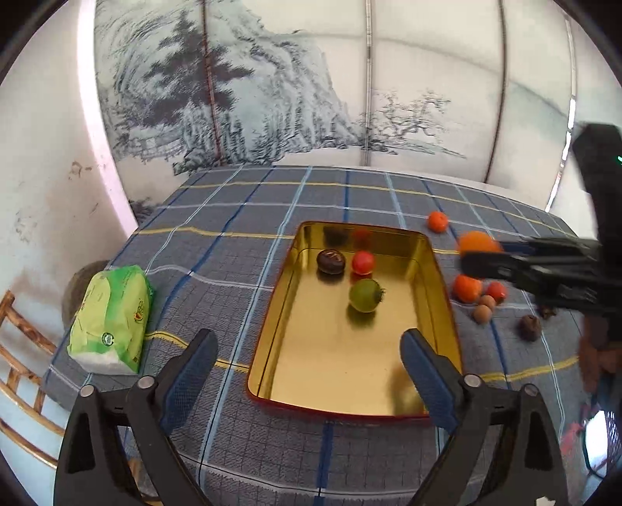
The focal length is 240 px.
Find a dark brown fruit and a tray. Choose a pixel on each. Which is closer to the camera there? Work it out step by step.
Dark brown fruit: pixel (331, 262), depth ≈ 30.1 cm
Tray: pixel (330, 370), depth ≈ 21.6 cm
Compare the depths: 21.6 < 30.1
Closer to the camera: tray
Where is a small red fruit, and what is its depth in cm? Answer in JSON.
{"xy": [496, 292], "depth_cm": 24.6}
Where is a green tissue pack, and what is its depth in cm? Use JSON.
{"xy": [113, 323], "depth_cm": 19.0}
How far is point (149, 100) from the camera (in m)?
0.53
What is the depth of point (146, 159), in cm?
68.7
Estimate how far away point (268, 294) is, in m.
0.29
